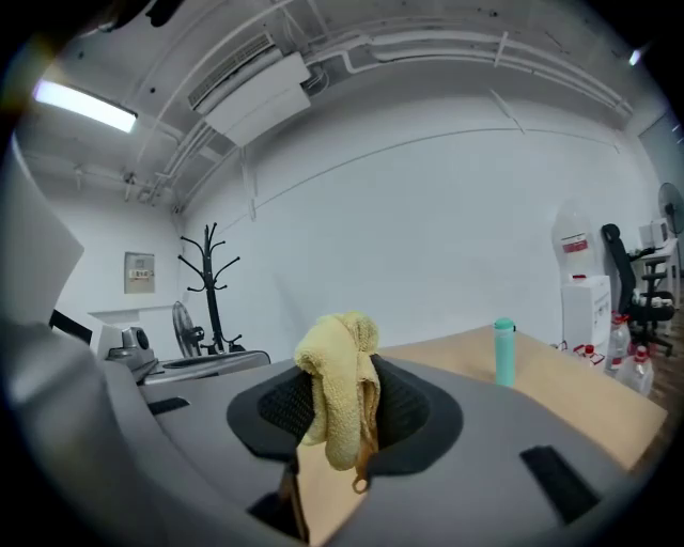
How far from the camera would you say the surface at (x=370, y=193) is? 112.3 centimeters
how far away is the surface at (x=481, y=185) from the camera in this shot 85.6 centimeters
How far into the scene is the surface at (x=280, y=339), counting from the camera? 134.5 centimeters
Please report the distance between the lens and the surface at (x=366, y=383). 8.4 centimeters
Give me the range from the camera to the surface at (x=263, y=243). 143.5 centimeters
